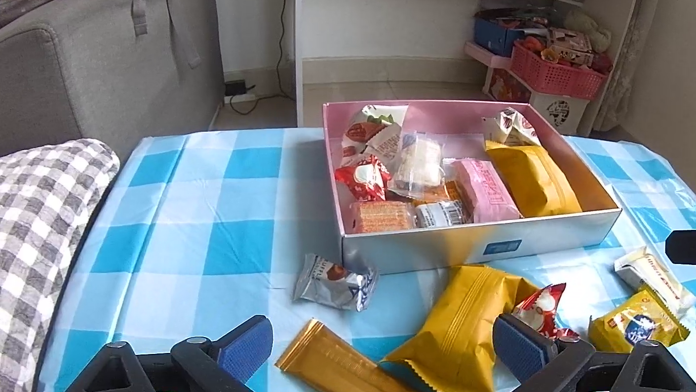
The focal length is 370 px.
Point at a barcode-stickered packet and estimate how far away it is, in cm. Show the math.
Position in the image: (439, 215)
Edge pixels: (416, 216), (462, 212)
Size in pixels = √((462 - 416)² + (216 - 212)²) = 46 px
True size ≈ 3.9 cm
Depth = focal length × true size / size in pixels = 370 × 3.9 / 46 = 31.4 cm
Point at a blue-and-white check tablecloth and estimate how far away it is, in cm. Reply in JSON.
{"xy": [195, 204], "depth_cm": 30.4}
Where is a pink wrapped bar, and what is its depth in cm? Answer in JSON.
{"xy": [486, 190], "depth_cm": 30.5}
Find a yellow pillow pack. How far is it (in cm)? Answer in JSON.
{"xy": [534, 180], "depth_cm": 30.8}
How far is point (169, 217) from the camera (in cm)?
29.0
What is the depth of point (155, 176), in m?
0.325
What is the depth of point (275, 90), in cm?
111.0
